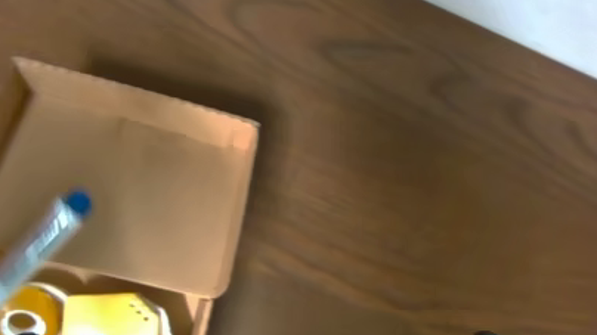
Question: Estimate the distance between the camera and point column 265, row 176. Report lengths in centimetres. Just the number.
Answer: 48.5

Question: Estimate the distance between the camera and point column 336, row 281. Report lengths in centimetres. Just the number.
Answer: 47.9

Question: Estimate the distance between the camera and point column 324, row 261. Report lengths in centimetres. Just the number.
Answer: 48.0

Question: Estimate the distance between the camera and point column 582, row 18. Report lengths in centimetres. Just the number.
Answer: 52.8

Question: Estimate the distance between the camera and point column 179, row 331. Report lengths in centimetres. Just the number.
Answer: 42.1

Question: Estimate the distance between the camera and point column 142, row 239. Report lengths in centimetres. Just the number.
Answer: 35.0

